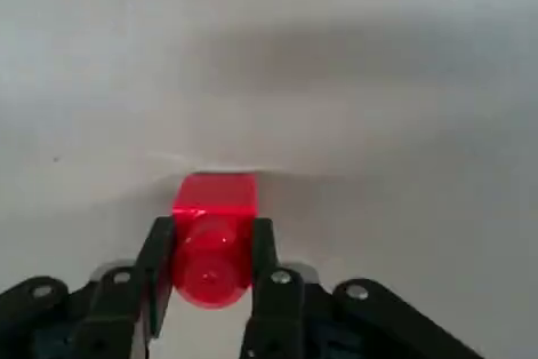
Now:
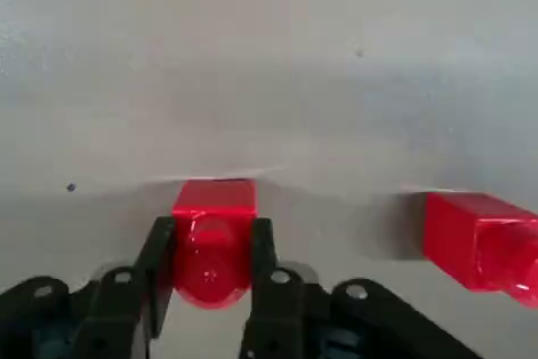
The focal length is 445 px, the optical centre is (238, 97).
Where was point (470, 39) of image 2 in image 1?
out of view
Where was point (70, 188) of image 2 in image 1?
out of view
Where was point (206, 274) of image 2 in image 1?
moved
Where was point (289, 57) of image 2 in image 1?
out of view
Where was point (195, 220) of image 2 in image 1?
moved
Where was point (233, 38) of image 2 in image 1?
out of view
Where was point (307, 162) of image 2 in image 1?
out of view
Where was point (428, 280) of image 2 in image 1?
out of view
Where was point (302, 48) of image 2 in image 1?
out of view
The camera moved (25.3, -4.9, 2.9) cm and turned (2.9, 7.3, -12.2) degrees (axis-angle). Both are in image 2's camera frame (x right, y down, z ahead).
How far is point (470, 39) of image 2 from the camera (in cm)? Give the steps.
Match in image 1: out of view, so can't triangulate
Depth ~ 19.7 cm
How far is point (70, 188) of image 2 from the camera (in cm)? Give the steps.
Match in image 1: out of view, so can't triangulate
Depth ~ 18.4 cm
